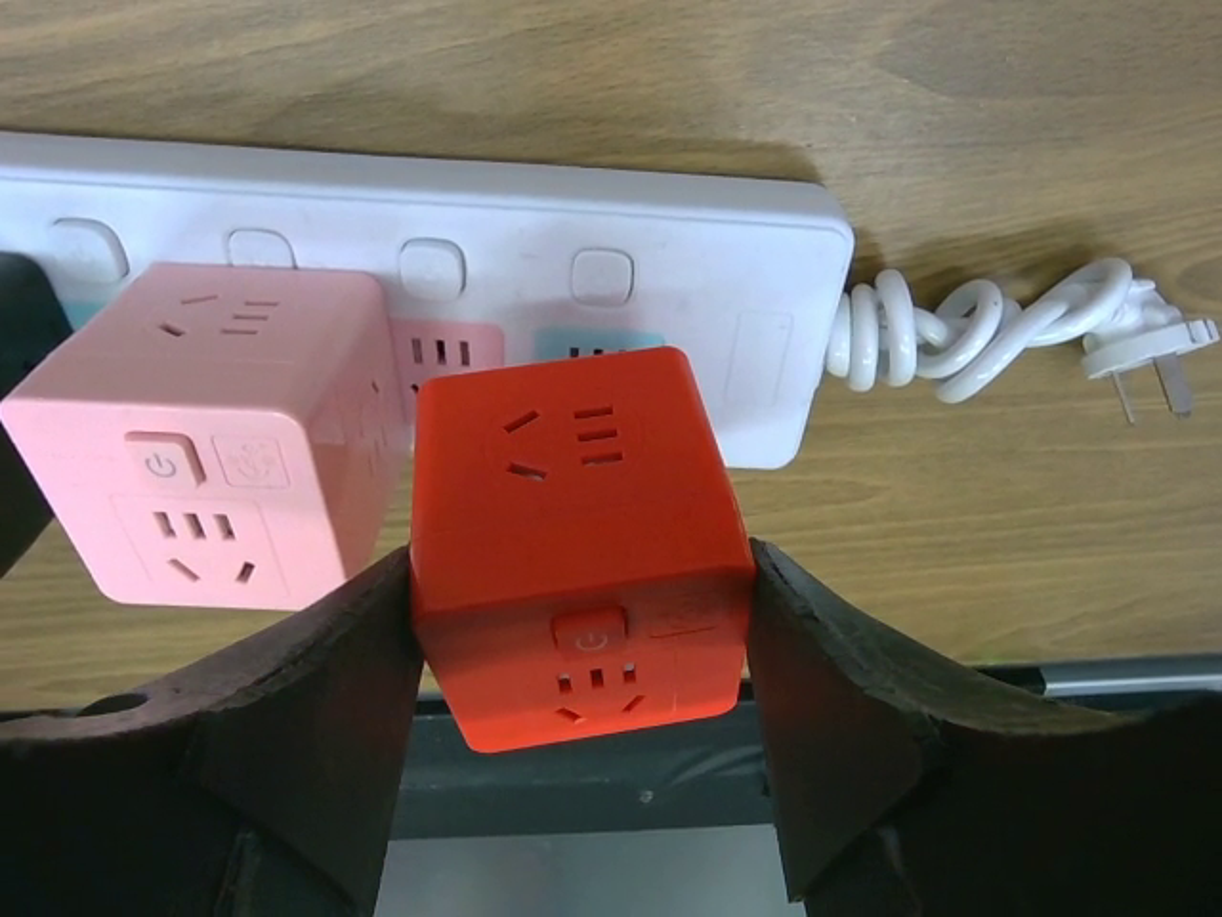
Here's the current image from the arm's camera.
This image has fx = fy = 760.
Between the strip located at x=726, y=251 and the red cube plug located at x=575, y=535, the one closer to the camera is the red cube plug.
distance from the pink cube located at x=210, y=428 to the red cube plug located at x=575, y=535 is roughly 7.5 centimeters
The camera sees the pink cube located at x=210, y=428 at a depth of 14.5 centimeters.
